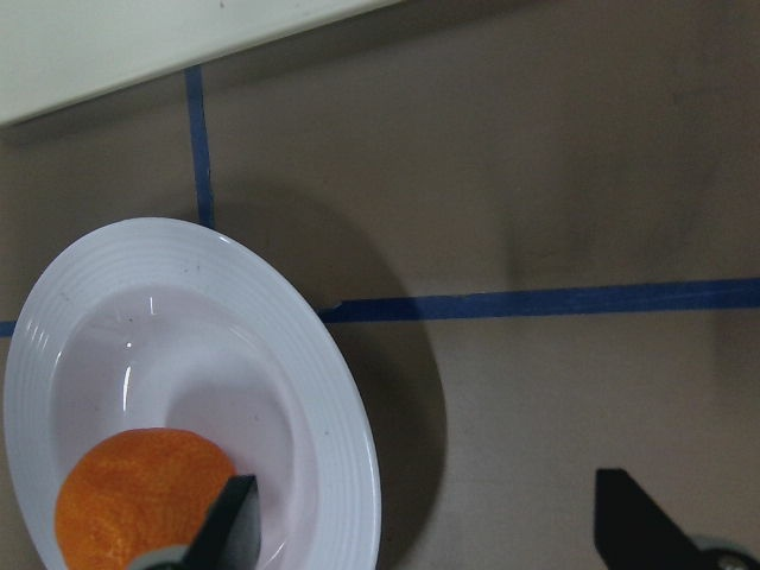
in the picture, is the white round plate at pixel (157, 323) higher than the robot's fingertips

Yes.

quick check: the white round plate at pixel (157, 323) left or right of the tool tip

Left.

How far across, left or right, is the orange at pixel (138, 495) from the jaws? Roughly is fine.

4 in to the left.

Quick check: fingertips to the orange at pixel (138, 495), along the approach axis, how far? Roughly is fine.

2 in.

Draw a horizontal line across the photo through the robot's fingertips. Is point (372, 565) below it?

Yes.

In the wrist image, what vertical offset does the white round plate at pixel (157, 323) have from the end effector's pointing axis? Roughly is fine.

1 in up.

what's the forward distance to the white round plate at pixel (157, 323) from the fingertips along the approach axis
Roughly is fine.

4 in.

